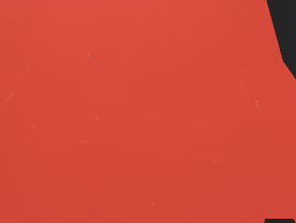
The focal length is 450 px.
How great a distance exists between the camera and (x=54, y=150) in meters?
0.19

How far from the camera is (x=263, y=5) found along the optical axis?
0.16m

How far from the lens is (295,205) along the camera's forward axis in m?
0.28

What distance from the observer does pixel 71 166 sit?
205mm

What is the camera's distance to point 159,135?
0.664ft
